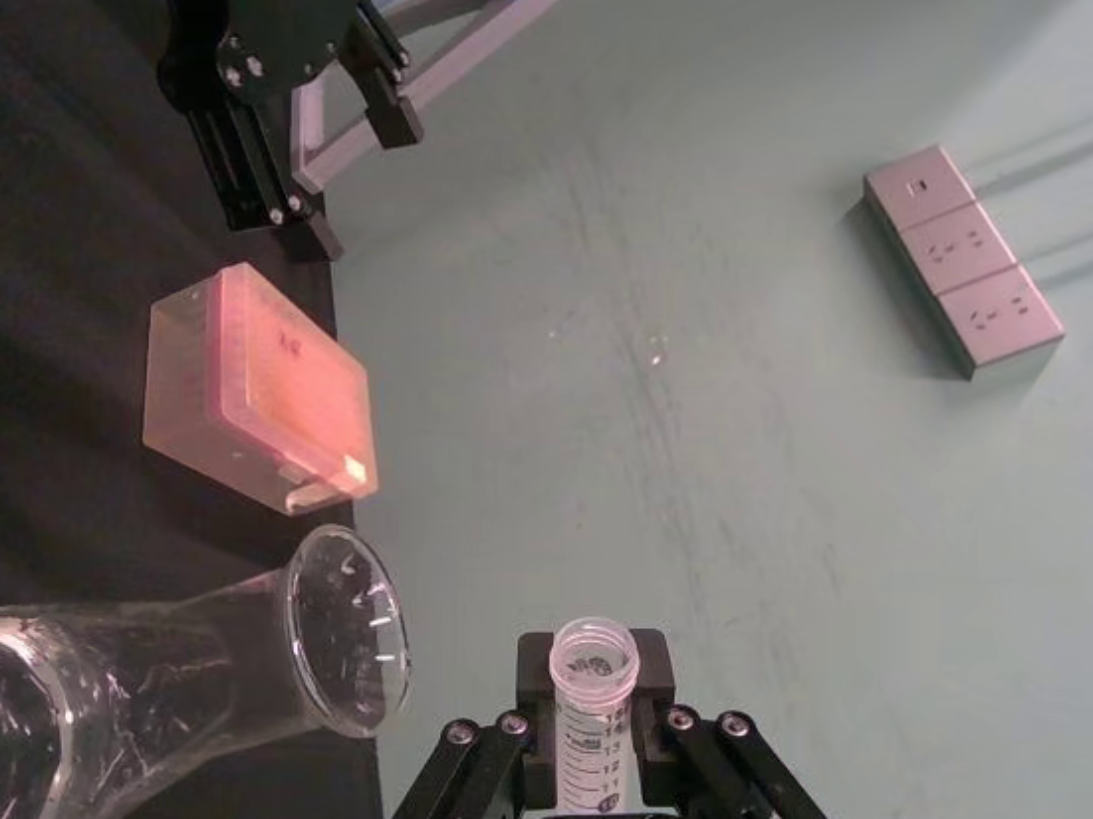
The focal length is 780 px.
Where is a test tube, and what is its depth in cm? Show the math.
Pixel: (592, 653)
Edge pixels: (556, 714), (629, 714)
Apparent size = 629 - 556 = 73 px
Actual size ≈ 1.4 cm
Distance = focal length · actual size / apparent size = 780 · 1.4 / 73 = 15.0 cm
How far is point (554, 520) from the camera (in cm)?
81.7
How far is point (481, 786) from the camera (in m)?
0.119
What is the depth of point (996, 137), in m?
0.841
